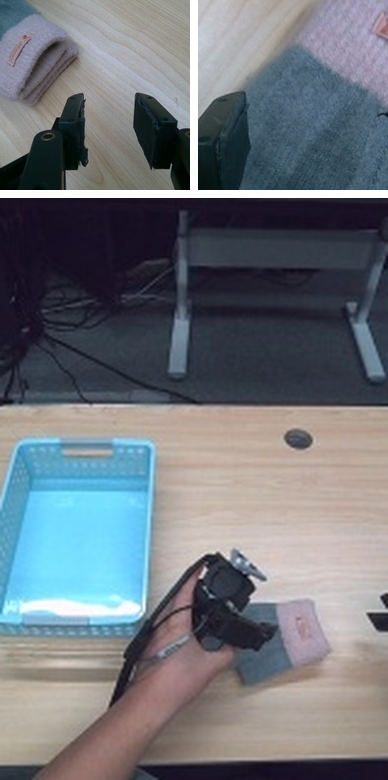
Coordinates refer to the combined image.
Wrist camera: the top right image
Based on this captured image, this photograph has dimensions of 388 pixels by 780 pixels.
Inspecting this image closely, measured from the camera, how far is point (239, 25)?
0.163 metres

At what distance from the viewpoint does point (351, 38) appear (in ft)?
0.434

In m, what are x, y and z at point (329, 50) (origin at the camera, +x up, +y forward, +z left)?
(0.020, 0.133, -0.016)

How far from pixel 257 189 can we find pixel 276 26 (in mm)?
90

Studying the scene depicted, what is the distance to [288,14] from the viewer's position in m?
0.172

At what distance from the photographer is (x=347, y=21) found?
13.4 centimetres

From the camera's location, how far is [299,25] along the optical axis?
0.171 meters

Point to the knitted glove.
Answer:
[339,182]

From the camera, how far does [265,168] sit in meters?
0.120

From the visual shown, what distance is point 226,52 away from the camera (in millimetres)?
156

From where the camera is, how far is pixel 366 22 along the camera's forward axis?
0.437 feet

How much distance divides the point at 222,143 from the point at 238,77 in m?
0.081

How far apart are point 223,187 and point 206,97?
0.077 m

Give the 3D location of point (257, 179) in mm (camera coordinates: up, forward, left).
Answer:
(-35, 120, 15)
